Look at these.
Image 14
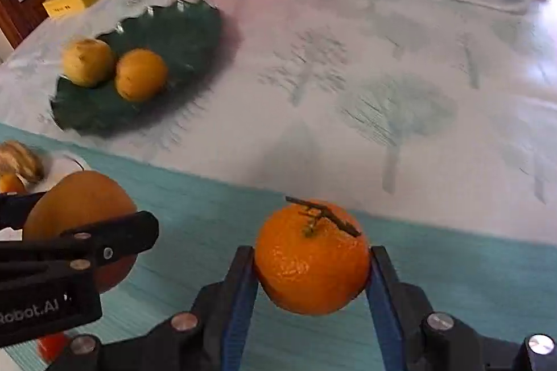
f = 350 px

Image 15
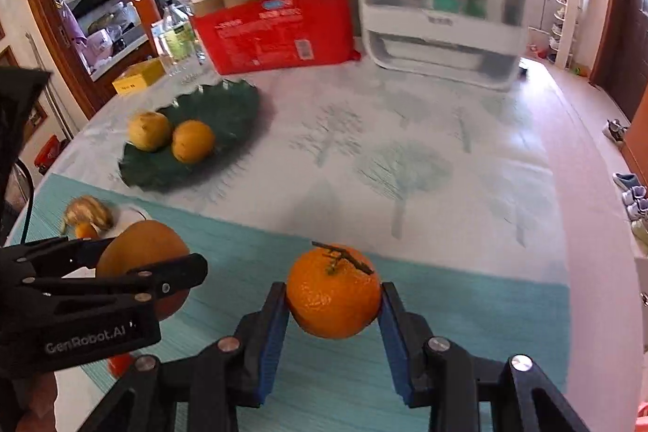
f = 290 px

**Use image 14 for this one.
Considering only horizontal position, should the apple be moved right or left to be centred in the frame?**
Right.

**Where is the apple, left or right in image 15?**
Left.

